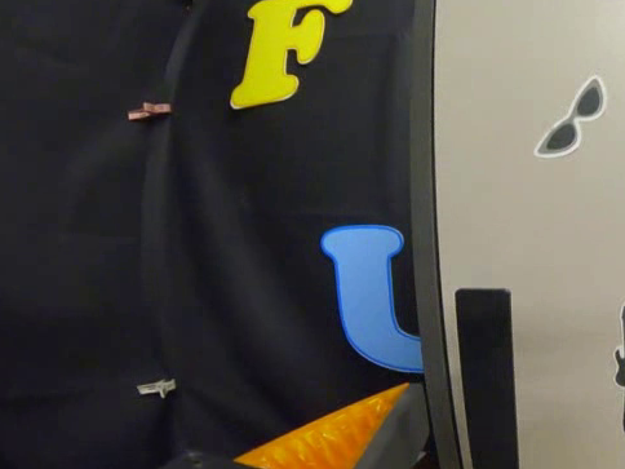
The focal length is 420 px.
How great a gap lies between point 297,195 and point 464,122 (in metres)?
0.607

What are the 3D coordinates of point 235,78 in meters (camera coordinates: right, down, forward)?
(-0.221, -0.405, 0.963)

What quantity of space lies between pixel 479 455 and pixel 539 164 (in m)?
0.234

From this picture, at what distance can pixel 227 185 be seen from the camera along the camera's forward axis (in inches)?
37.47

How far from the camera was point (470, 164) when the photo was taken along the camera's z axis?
0.243 meters

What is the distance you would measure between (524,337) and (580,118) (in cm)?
15.8

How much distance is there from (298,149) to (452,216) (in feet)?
2.066

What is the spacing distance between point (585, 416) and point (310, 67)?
0.856 m

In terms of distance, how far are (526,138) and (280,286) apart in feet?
2.262

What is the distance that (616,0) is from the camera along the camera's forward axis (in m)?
0.177

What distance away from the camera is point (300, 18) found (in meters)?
0.899

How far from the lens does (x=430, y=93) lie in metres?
0.260

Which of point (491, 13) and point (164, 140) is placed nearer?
point (491, 13)

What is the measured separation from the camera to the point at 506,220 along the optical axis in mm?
230

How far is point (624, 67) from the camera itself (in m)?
0.179

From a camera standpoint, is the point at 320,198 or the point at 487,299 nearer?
the point at 487,299

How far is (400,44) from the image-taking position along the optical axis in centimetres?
73.4

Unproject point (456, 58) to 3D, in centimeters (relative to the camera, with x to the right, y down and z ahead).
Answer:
(8.6, -13.5, 24.8)

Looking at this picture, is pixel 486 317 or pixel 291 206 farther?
pixel 291 206

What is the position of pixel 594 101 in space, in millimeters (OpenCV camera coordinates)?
(156, -91, 192)

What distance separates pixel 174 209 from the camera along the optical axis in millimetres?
1037
